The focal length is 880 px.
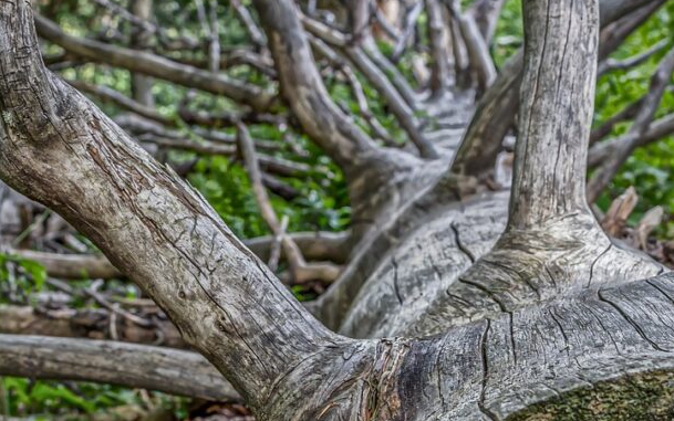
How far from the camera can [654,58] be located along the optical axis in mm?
5566

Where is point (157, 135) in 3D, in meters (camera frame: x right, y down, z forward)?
(-1.21, -0.51, 6.13)

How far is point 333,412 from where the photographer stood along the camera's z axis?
155 centimetres

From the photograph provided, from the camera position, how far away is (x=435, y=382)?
149 cm

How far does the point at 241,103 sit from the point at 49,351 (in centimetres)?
294

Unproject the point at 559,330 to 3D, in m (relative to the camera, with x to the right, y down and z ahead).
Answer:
(0.39, 0.21, 1.50)

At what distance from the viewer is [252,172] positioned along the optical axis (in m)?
4.70

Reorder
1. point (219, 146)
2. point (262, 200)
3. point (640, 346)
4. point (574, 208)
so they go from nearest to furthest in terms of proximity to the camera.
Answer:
point (640, 346)
point (574, 208)
point (262, 200)
point (219, 146)

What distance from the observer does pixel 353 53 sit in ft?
17.3

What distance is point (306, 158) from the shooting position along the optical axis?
20.0 ft

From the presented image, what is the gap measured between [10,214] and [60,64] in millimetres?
1067

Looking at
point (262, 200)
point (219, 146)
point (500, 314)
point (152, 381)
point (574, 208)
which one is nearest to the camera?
point (500, 314)

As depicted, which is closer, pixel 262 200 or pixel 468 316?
pixel 468 316

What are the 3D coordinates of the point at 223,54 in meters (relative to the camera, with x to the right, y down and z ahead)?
(-0.99, -1.37, 7.85)

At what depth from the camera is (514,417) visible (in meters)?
1.18

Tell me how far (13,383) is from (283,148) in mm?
2710

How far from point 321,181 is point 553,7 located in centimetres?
370

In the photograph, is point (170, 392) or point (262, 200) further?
point (262, 200)

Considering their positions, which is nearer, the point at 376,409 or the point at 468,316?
the point at 376,409

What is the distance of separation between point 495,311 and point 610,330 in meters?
0.38

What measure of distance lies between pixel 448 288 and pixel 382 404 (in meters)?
0.50

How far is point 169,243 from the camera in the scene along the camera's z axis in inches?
69.2

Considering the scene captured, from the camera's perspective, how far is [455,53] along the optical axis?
596cm
